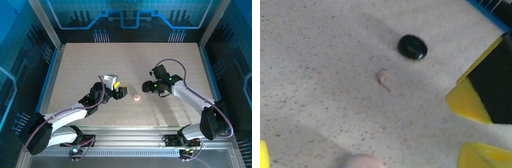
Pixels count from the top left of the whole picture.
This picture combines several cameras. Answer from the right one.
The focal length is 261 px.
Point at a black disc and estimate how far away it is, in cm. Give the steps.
Pixel: (412, 46)
Edge pixels: (398, 40), (426, 54)
Span in pixels = √((426 - 398)² + (54 - 40)²) = 31 px
Physical span ≈ 4.9 cm
Distance from the camera = focal length · physical span / span in pixels = 261 · 4.9 / 31 = 41.3 cm
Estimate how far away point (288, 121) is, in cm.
27.7
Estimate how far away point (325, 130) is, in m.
0.285
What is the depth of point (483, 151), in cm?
8.1
